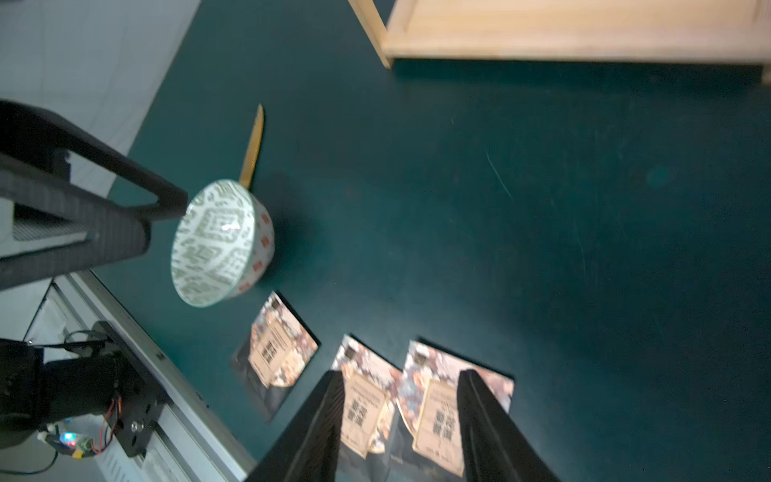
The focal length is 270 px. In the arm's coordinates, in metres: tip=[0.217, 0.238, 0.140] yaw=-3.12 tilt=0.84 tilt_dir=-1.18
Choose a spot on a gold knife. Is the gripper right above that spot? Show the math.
Gold knife: at (253, 149)
Where the gripper would land: (458, 355)
Error right in the picture ≈ -0.255 m
Error up in the picture ≈ 0.229 m
Picture right, in the arm's axes = (cos(yaw), sin(yaw)) = (cos(-3.12), sin(-3.12)) = (-1.000, -0.022)
Picture up, in the arm's axes = (-sin(yaw), cos(yaw)) = (0.022, -1.000)
Move = error right × picture right + error up × picture up = -0.255 × (-1.000, -0.022) + 0.229 × (0.022, -1.000) = (0.260, -0.223) m
New position = tip + move = (0.217, 0.238) + (0.260, -0.223) = (0.477, 0.015) m
Length of the move = √(0.260² + (-0.223)²) = 0.343 m
Lined up (within 0.02 m)? 0.343 ≥ 0.02, so no
